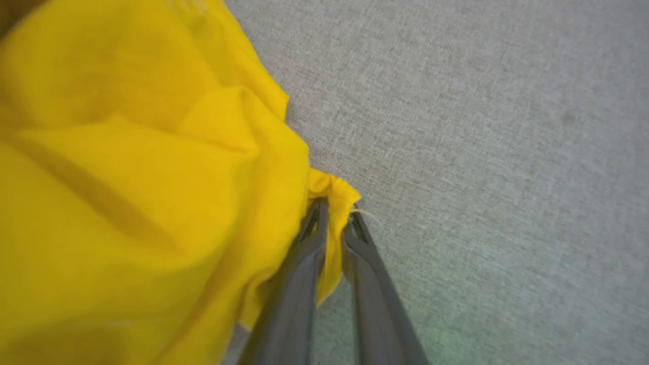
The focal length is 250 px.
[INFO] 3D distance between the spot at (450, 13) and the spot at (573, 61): 0.058 metres.
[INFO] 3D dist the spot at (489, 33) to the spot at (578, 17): 0.045 metres.
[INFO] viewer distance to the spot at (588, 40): 0.103 metres.
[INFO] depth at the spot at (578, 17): 0.106 metres.
